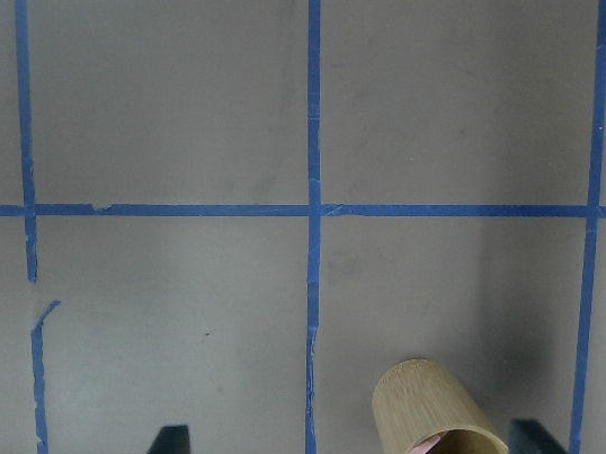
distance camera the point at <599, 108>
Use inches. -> Roughly 17.0 inches
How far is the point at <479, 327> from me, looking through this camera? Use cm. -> Roughly 45.1 centimeters
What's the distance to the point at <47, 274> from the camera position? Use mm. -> Roughly 455 millimeters
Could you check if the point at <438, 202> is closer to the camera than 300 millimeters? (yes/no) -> No
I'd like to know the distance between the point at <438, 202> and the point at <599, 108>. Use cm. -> Roughly 15.2 centimeters
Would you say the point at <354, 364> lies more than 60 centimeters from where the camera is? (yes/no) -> No
